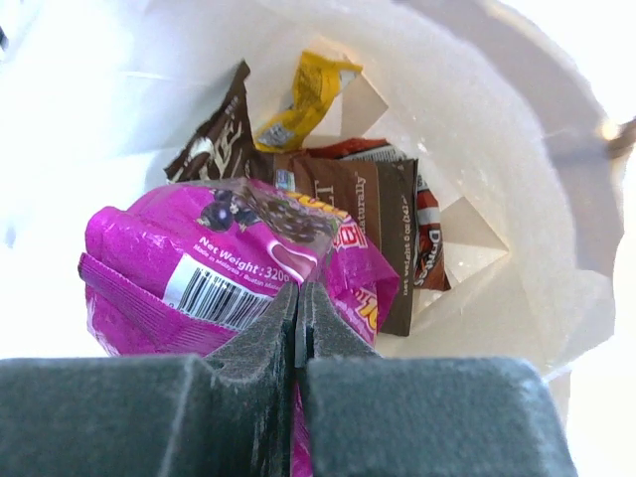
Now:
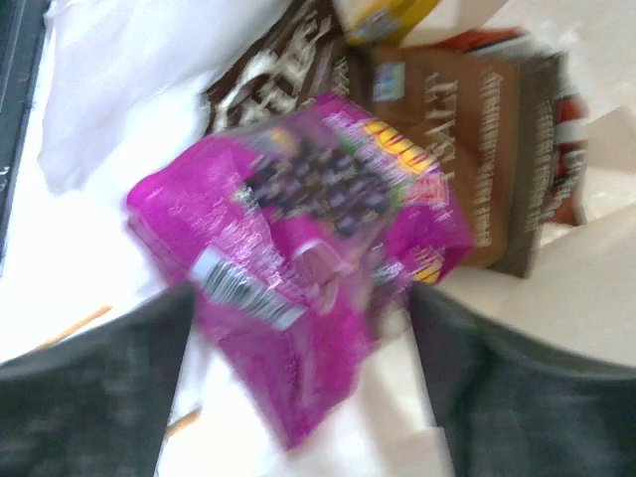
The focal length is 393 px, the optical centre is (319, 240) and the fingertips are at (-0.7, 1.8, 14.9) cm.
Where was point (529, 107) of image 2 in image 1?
[392, 199]
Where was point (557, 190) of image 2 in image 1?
[424, 262]
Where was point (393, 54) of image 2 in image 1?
[286, 160]
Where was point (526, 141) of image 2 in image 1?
[391, 226]
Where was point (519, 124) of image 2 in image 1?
[380, 213]
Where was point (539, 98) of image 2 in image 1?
[399, 193]
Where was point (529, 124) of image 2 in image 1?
[393, 212]
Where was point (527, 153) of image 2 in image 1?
[396, 233]
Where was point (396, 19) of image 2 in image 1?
[290, 131]
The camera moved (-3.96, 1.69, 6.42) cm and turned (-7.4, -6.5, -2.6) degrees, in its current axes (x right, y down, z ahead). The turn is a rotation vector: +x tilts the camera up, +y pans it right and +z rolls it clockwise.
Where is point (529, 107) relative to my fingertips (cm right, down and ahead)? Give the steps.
Same point in image 1: (392, 199)
Lens distortion: small
Without the rotation = (392, 199) rotated by (7.4, 6.5, 2.6) degrees = (445, 149)
Shift in x = 445 - 529 = -84 px
Pixels from centre = 445 - 319 = 126 px
Depth = (focal length × move right - pixels from centre × move ahead) / shift = (393 × (-3.96) - 126 × 6.42) / (-84) = (-1556.28 - 808.92) / (-84) = -2365.2 / (-84) = 28.2 cm
Right of the camera = (x - centre x) × depth / focal length = (529 - 319) × 28.2 / 393 = 15.1 cm
Down from the camera = (y - centre y) × depth / focal length = (107 - 240) × 28.2 / 393 = -9.5 cm
Offset = (right, down, depth) - fingertips = (15.1, -9.5, 28.2) - (-0.7, 1.8, 14.9) = (15.8, -11.3, 13.3) cm
Between the fingers? no
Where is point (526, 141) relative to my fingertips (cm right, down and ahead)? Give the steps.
Same point in image 1: (391, 226)
Lens distortion: small
Without the rotation = (391, 226) rotated by (7.4, 6.5, 2.6) degrees = (441, 178)
Shift in x = 441 - 526 = -85 px
Pixels from centre = 441 - 319 = 122 px
Depth = (focal length × move right - pixels from centre × move ahead) / shift = (393 × (-3.96) - 122 × 6.42) / (-85) = (-1556.28 - 783.24) / (-85) = -2339.52 / (-85) = 27.5 cm
Right of the camera = (x - centre x) × depth / focal length = (526 - 319) × 27.5 / 393 = 14.5 cm
Down from the camera = (y - centre y) × depth / focal length = (141 - 240) × 27.5 / 393 = -6.9 cm
Offset = (right, down, depth) - fingertips = (14.5, -6.9, 27.5) - (-0.7, 1.8, 14.9) = (15.2, -8.7, 12.6) cm
Between the fingers? no
